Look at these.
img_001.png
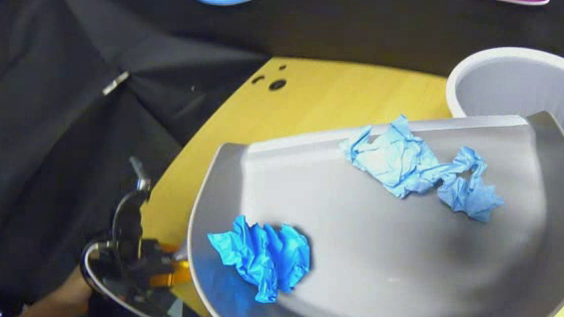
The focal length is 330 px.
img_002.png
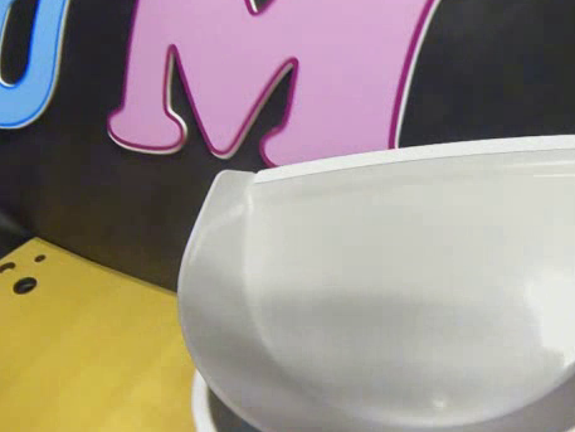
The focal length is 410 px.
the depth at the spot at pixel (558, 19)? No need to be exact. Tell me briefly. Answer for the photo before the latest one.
Approximately 29 cm.
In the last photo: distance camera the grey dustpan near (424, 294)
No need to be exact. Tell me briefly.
About 16 cm from the camera.
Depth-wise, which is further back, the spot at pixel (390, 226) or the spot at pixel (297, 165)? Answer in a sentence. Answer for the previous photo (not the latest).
The spot at pixel (297, 165) is the more distant one.
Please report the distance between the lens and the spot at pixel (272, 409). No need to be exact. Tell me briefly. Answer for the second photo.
Maybe 13 cm.
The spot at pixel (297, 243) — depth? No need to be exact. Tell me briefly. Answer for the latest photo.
About 19 cm.
